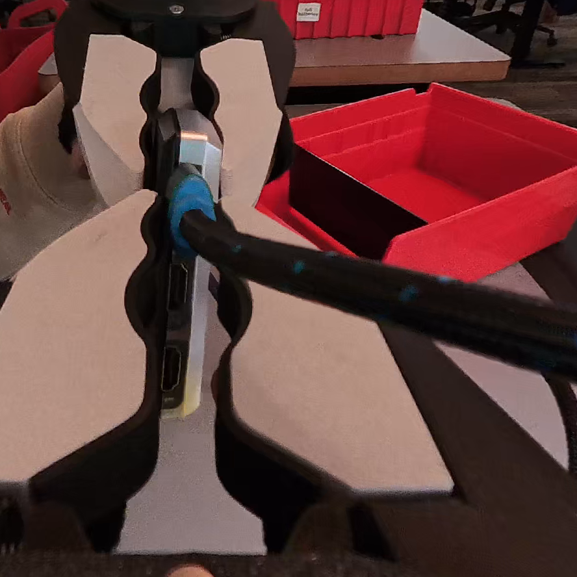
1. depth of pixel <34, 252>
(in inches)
about 14.0 in
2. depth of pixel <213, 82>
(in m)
about 0.182 m
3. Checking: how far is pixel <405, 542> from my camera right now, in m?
about 0.065 m
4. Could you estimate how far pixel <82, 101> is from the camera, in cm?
about 16.4 cm
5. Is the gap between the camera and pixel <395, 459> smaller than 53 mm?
no
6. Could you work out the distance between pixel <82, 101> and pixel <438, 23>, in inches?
about 42.4 in
